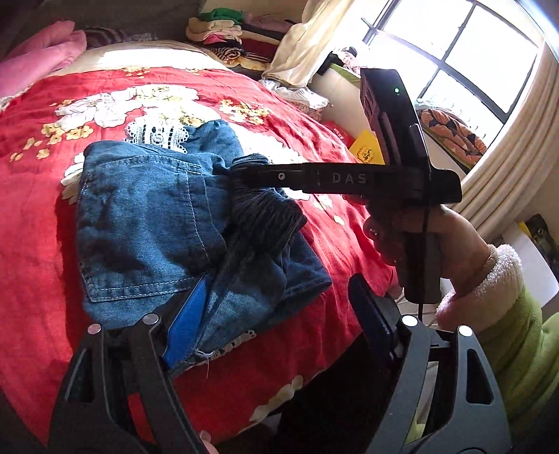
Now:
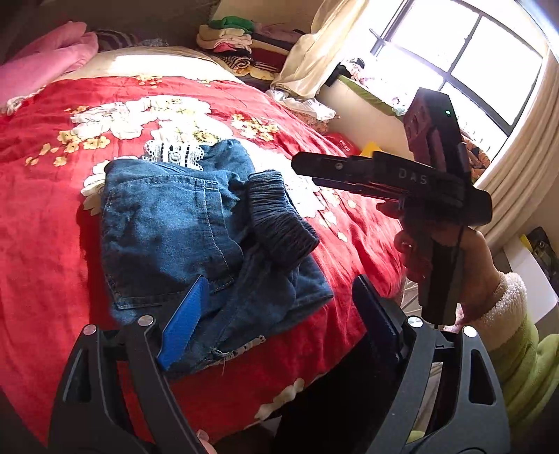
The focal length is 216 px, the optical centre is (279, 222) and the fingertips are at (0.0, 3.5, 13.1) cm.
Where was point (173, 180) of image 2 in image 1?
[154, 160]
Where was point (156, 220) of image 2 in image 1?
[133, 201]
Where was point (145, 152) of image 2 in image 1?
[127, 135]
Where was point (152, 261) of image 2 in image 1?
[128, 246]
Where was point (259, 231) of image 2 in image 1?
[242, 216]
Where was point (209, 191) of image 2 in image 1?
[192, 175]
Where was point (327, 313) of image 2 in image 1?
[325, 302]
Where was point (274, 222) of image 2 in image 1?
[257, 206]
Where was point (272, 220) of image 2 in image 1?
[255, 204]
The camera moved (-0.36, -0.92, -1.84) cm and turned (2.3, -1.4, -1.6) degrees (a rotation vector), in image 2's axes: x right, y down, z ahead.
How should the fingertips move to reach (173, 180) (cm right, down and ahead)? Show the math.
In image 1: (154, 160)
Lens distortion: too large to triangulate
Depth ≈ 15.5 cm
Right of the camera ≈ -8.4 cm
Down from the camera ≈ -3.4 cm
Offset = (right, down, depth) - fingertips = (-8.4, -3.4, 15.5) - (0.0, 3.5, 13.1) = (-8.4, -6.9, 2.4) cm
If I closed now, would that point be between the fingertips? no
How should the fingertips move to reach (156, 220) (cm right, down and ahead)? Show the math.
In image 1: (133, 201)
Lens distortion: too large to triangulate
Depth ≈ 13.1 cm
Right of the camera ≈ -8.4 cm
Down from the camera ≈ -0.1 cm
Offset = (right, down, depth) - fingertips = (-8.4, -0.1, 13.1) - (0.0, 3.5, 13.1) = (-8.4, -3.6, 0.0) cm
If I closed now, would that point be between the fingertips? no
